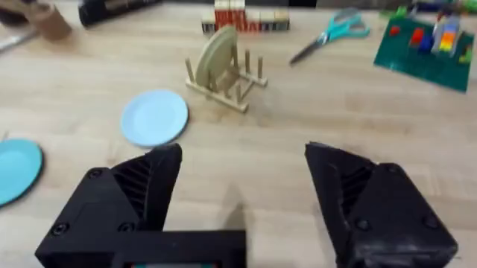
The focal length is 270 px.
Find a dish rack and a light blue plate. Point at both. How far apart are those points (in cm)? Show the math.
Dish rack: at (226, 78), depth ≈ 50.6 cm
Light blue plate: at (155, 117), depth ≈ 46.9 cm
Offset in the image plane ≈ 14.1 cm
Depth offset = 50.6 - 46.9 = 3.7 cm
Distance = √(offset in the image plane² + depth offset²) = √(14.1² + 3.7²) = 14.6 cm
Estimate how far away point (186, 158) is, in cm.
43.5
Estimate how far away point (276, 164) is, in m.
0.424
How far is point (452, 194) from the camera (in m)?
0.391
